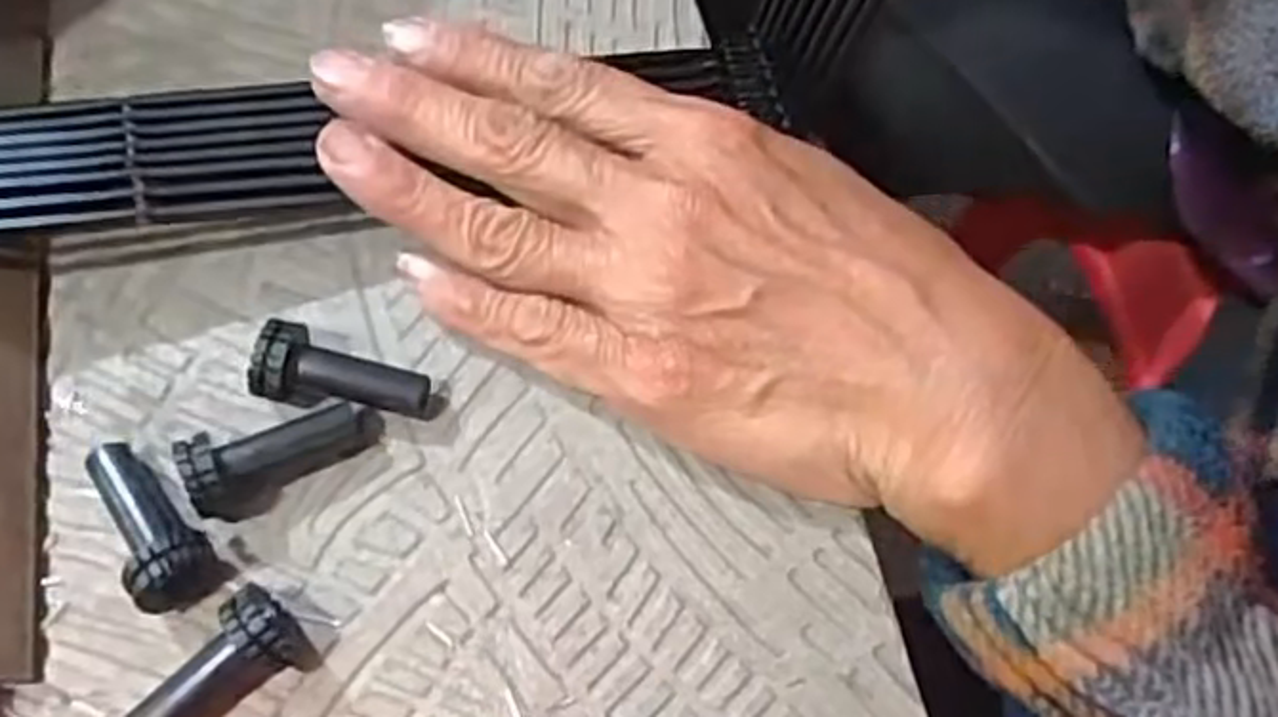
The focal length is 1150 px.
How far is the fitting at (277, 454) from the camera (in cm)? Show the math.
Opposite edges: (180, 478), (384, 427)
True size ≈ 4.5 cm
Apparent size = √((384 - 180)² + (478 - 427)²) = 210 px
Depth = focal length · true size / apparent size = 1150 · 4.5 / 210 = 24.6 cm
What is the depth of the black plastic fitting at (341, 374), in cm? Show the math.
Opposite edges: (251, 355), (433, 394)
True size ≈ 4.1 cm
Apparent size = √((433 - 251)² + (394 - 355)²) = 186 px
Depth = focal length · true size / apparent size = 1150 · 4.1 / 186 = 25.3 cm
